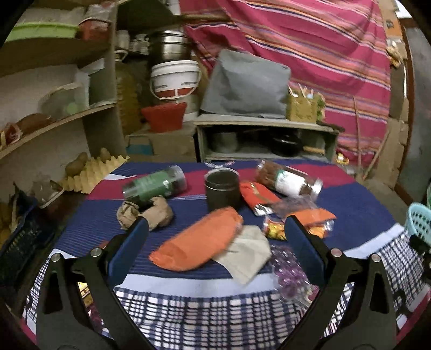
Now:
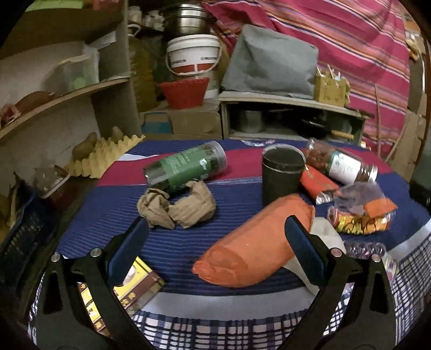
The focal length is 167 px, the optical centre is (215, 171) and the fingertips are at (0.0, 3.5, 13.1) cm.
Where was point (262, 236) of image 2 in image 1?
[199, 236]
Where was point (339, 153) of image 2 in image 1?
[284, 171]
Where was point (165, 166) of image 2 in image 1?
[137, 185]
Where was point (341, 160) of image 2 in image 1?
[285, 177]
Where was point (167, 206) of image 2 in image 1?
[137, 214]
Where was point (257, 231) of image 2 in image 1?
[196, 233]
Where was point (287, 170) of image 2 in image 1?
[221, 188]
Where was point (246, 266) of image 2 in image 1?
[185, 257]
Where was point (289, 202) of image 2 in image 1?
[224, 212]
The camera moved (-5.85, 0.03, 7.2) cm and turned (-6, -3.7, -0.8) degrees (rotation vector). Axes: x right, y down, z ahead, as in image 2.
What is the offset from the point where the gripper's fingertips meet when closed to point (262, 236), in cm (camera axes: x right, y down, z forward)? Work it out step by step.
Match in image 1: (199, 236)
Lens distortion: too large to triangulate
Depth by eye ≈ 15.8 cm
Right of the camera ≈ 4.8 cm
Down from the camera ≈ 6.7 cm
Offset = (right, down, depth) - fingertips = (4.8, 6.7, 15.8) - (0.0, 3.5, 13.1) = (4.8, 3.2, 2.7) cm
Between the fingers? no
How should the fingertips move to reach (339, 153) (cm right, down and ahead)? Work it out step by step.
Match in image 1: (284, 171)
Lens distortion: too large to triangulate
Depth by eye ≈ 23.2 cm
Right of the camera ≈ 21.8 cm
Down from the camera ≈ -3.2 cm
Offset = (right, down, depth) - fingertips = (21.8, -3.2, 23.2) - (0.0, 3.5, 13.1) = (21.8, -6.7, 10.1) cm
Between the fingers? no
